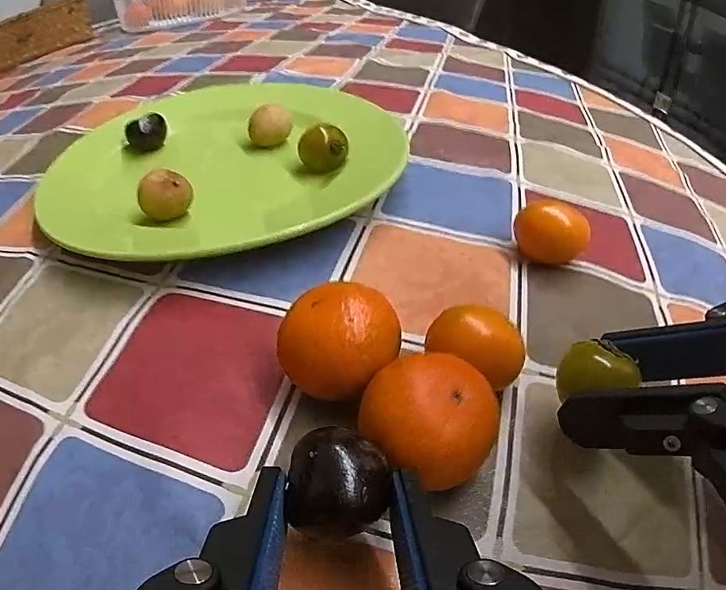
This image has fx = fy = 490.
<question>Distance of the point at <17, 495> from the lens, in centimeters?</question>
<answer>That's 12.4 cm.</answer>
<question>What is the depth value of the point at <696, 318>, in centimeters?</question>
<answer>About 20.6 cm from the camera.</answer>
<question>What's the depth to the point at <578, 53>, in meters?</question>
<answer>The depth is 1.320 m.</answer>
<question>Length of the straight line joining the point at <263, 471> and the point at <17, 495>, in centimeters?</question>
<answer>About 9.5 cm apart.</answer>
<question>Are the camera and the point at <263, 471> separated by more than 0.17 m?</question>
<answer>no</answer>
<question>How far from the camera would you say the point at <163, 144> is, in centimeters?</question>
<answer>Around 29.9 cm.</answer>
